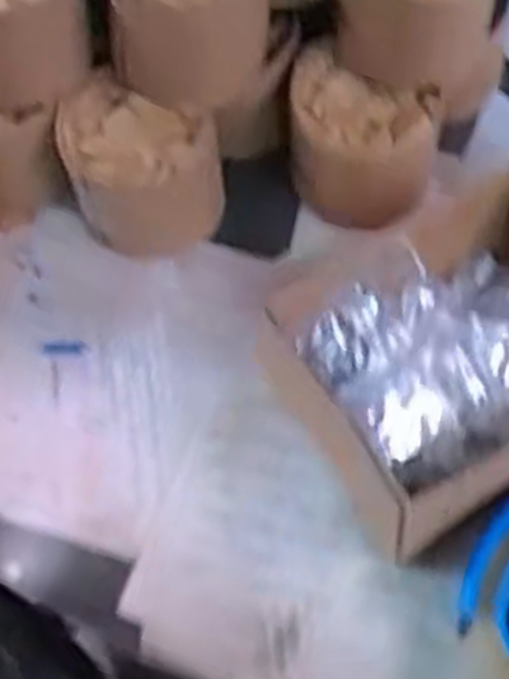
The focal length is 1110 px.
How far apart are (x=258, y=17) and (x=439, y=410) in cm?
24.7

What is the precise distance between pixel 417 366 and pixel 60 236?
26.1cm

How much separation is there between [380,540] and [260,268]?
190mm

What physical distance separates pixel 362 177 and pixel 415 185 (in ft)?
0.13

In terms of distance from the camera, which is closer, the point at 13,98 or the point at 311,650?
the point at 311,650

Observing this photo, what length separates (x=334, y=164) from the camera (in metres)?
0.68

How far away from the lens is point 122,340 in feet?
2.29

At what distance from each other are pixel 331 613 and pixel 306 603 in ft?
0.05

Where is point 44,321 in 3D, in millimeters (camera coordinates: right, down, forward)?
(-132, -10, 709)

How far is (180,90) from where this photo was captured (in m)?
0.68

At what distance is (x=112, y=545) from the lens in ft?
2.09

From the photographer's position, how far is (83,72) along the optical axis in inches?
26.95

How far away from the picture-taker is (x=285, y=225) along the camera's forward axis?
0.76 metres

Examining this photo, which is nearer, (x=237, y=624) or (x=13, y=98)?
(x=237, y=624)

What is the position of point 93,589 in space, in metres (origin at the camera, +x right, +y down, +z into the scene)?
(-0.091, 0.141, 0.623)

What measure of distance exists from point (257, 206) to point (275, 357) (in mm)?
135

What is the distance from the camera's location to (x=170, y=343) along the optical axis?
69.2 cm

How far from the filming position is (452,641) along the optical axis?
57.6cm

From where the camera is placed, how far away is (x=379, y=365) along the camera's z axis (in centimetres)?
62.2

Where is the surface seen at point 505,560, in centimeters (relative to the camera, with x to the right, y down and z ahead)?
(13.2, 11.6, 57.0)

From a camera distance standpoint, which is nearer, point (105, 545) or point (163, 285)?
point (105, 545)
